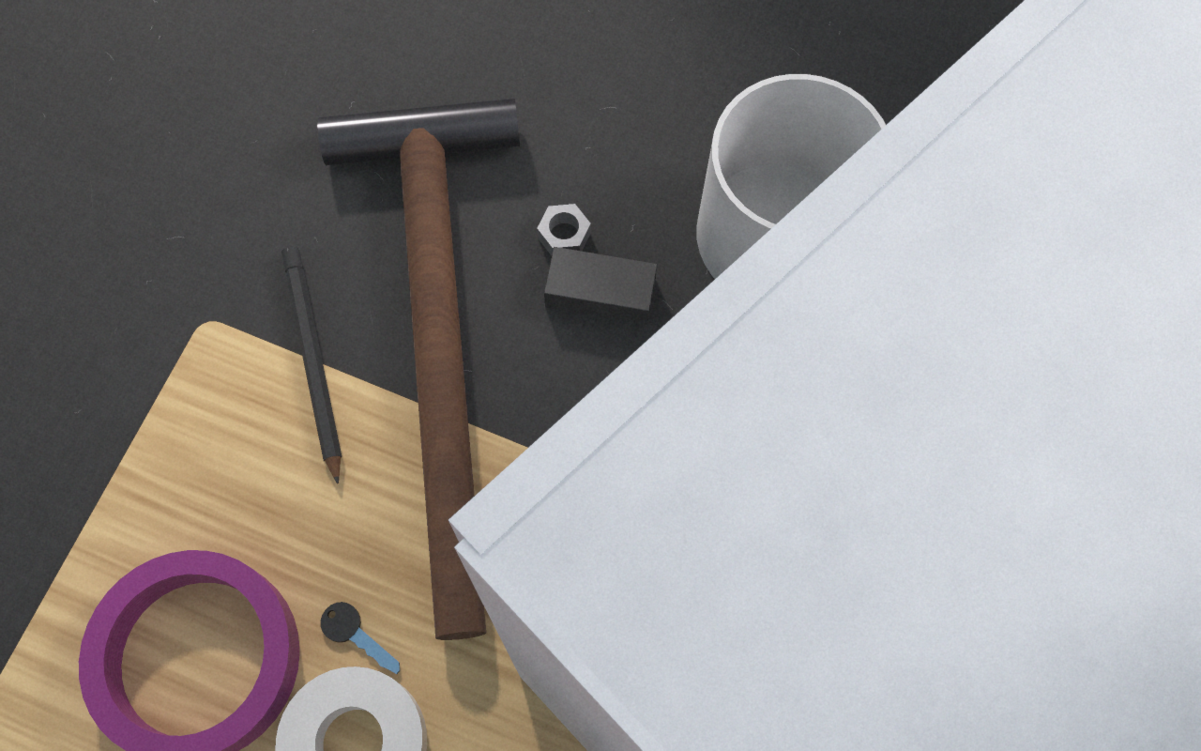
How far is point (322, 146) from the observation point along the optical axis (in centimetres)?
68.3

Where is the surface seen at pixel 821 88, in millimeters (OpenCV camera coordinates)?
(112, -146, 629)

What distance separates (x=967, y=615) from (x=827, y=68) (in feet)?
1.617

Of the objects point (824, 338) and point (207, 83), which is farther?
point (207, 83)

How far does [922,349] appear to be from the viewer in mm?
329

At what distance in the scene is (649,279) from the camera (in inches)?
26.15

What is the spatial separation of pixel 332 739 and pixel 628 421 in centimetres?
35.3

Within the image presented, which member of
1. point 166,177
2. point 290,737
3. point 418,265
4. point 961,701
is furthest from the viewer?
point 166,177

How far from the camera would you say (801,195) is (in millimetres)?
700

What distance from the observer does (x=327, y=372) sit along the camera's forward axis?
664 mm

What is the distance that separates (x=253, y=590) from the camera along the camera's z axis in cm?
60.1

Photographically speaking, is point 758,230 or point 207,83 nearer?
point 758,230

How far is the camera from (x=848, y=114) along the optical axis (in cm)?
63.6

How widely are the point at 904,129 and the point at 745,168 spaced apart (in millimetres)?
357

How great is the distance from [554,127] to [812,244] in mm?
404

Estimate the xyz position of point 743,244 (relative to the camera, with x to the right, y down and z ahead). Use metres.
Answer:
(0.073, -0.066, 0.626)

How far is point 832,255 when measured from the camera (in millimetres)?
338
